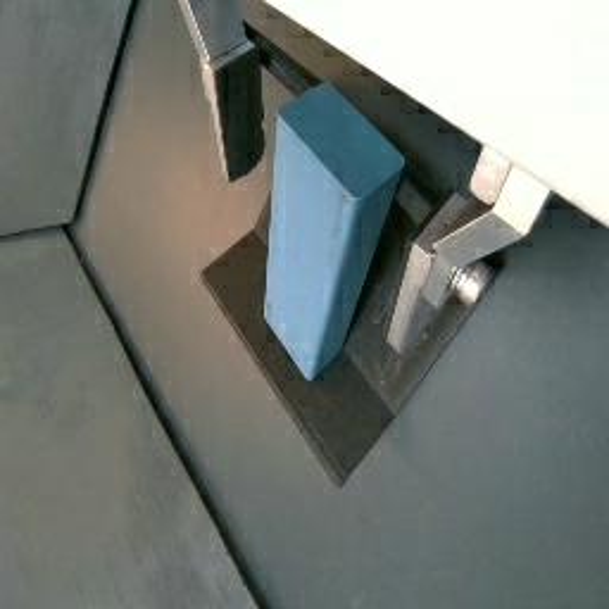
Q1. What's the depth to point x=481, y=329? In meters, please. Reply in plain English.
A1. Around 0.175 m.

Q2. What's the as-the-crow-flies distance from point x=191, y=229 to point x=481, y=329? In meters, please. Reply in plain English.
A2. 0.200 m

Q3. How far off is point x=586, y=260 from whoever took this picture? In meters, please. Reply in plain English.
A3. 0.153 m.

Q4. Which object has the greater depth, point x=191, y=229 or point x=27, y=305? Reply in plain English.
A4. That's point x=27, y=305.

Q5. How much more distant than point x=181, y=229 is point x=41, y=165? In meters, please. Reply in plain English.
A5. by 0.050 m

Q6. Does point x=53, y=60 lie beyond 0.2 m of the camera? Answer yes or no.
A6. Yes

Q7. Tell me the distance between point x=53, y=60 and point x=27, y=305. In meters, please. Reply in plain English.
A7. Somewhere around 0.160 m.

Q8. Between point x=181, y=229 and point x=41, y=165, what's the distance? In meters, please. Reply in plain English.
A8. The distance is about 0.160 m.

